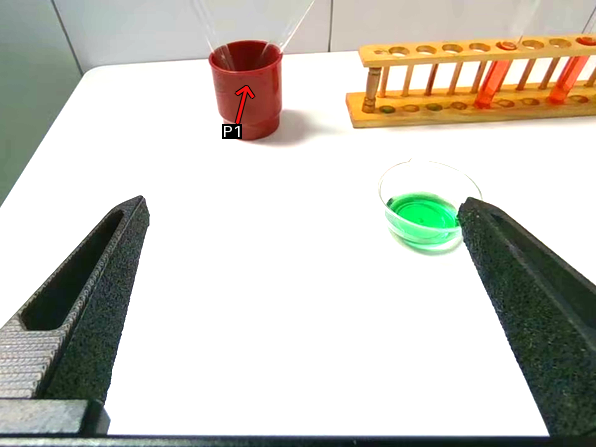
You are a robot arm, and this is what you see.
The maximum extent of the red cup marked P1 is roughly 11.7cm.
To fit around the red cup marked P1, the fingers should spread 7.4cm.
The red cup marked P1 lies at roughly 42.8cm from the camera.
